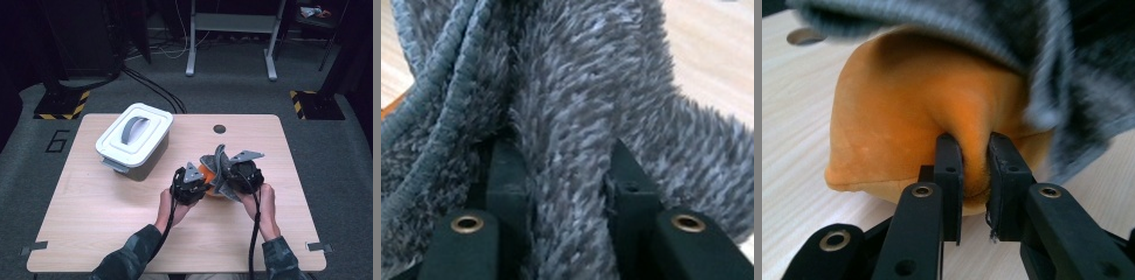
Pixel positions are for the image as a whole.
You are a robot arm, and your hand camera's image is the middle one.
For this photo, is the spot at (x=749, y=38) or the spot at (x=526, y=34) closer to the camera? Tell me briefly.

The spot at (x=526, y=34) is closest.

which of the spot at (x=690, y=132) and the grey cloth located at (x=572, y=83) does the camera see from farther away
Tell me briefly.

The spot at (x=690, y=132) is the more distant one.

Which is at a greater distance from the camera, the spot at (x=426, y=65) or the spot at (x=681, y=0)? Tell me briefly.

It would be the spot at (x=681, y=0).

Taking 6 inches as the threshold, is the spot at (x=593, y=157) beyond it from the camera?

no

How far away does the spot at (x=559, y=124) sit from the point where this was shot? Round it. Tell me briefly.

It's roughly 3 inches from the lens.

